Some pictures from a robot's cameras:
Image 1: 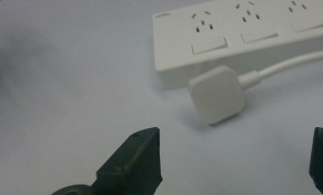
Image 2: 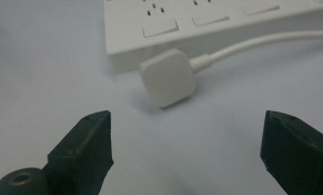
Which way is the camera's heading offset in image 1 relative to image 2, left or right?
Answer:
left
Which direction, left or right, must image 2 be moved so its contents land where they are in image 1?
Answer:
right
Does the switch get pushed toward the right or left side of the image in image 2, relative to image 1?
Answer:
left
